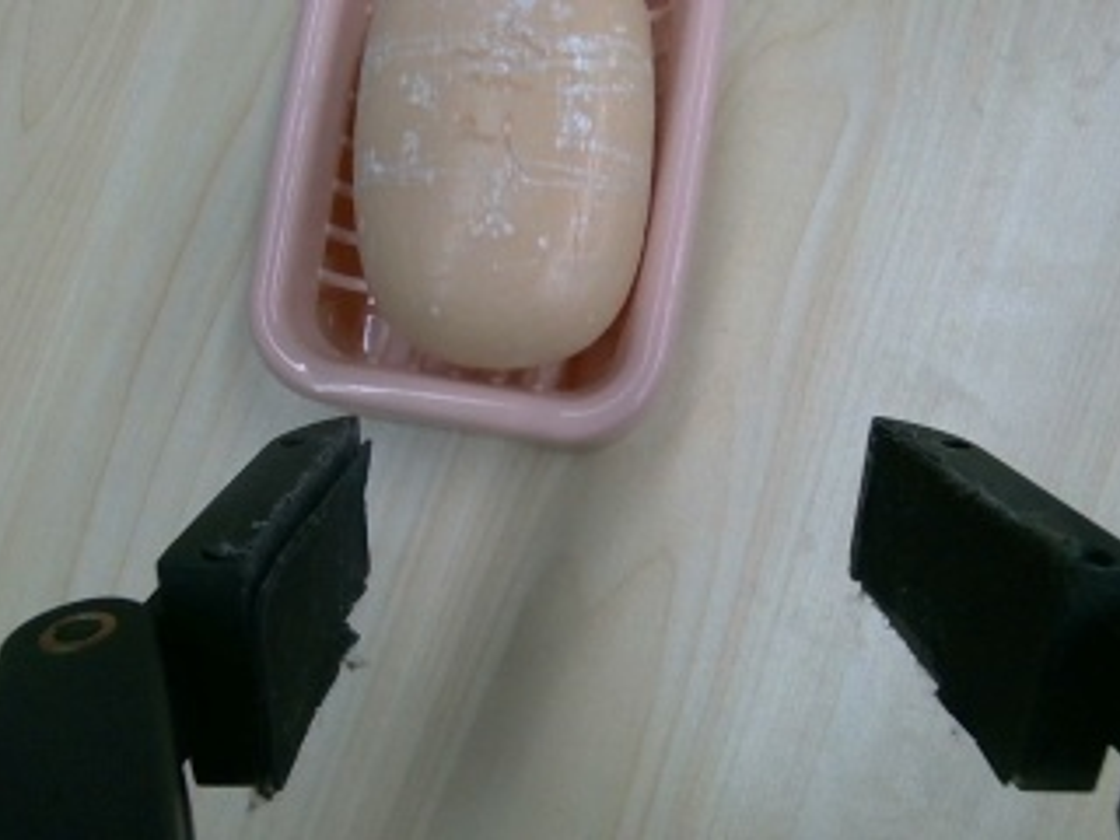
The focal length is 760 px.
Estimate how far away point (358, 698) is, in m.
0.177
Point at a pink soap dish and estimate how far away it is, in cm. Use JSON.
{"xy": [330, 348], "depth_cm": 15.8}
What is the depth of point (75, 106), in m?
0.189
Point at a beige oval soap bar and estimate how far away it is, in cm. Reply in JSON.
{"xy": [505, 82], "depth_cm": 13.6}
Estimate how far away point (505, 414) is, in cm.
14.6
